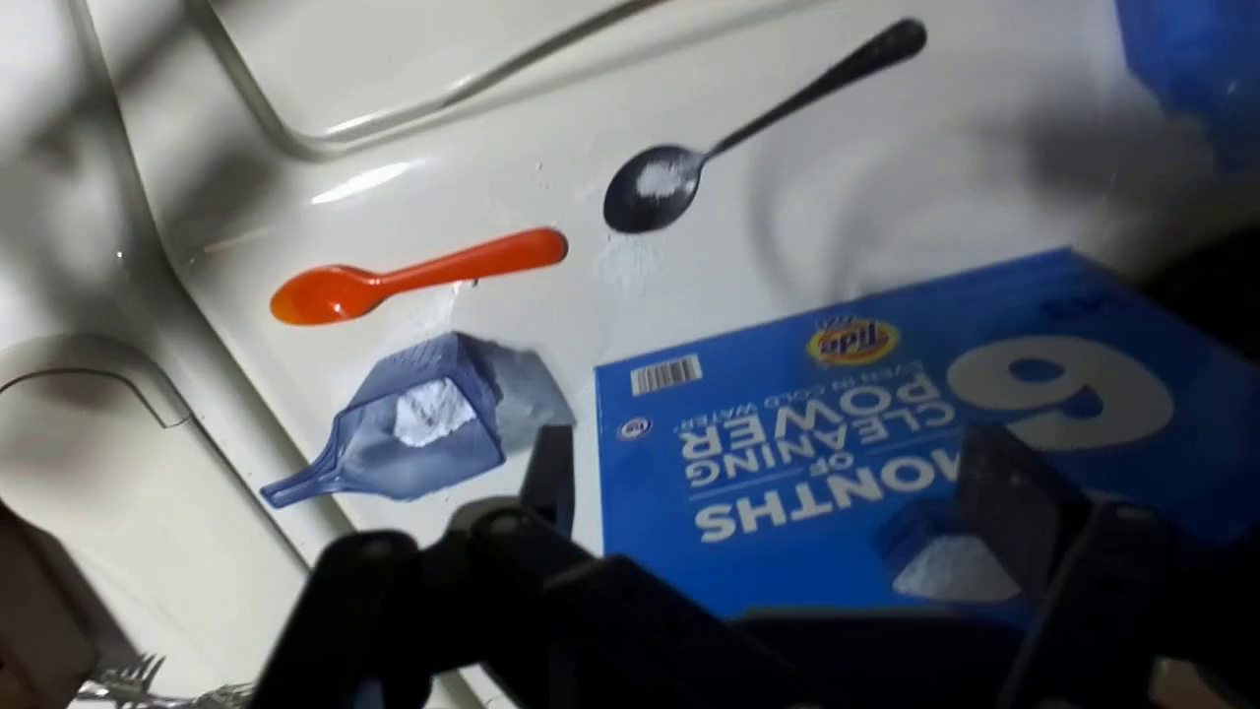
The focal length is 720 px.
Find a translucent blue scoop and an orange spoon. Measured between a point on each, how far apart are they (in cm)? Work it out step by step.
Translucent blue scoop: at (413, 441), depth: about 38.4 cm
Orange spoon: at (330, 293), depth: about 39.8 cm
Difference in the image plane: about 9.4 cm
Depth difference = 39.8 - 38.4 = 1.4 cm
Total distance = sqrt(difference in the image plane^2 + depth difference^2) = sqrt(9.4^2 + 1.4^2) = 9.5 cm
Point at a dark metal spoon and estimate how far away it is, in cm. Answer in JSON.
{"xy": [650, 195], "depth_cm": 38.8}
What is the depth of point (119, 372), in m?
0.405
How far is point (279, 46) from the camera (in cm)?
37.6
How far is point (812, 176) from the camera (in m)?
0.390
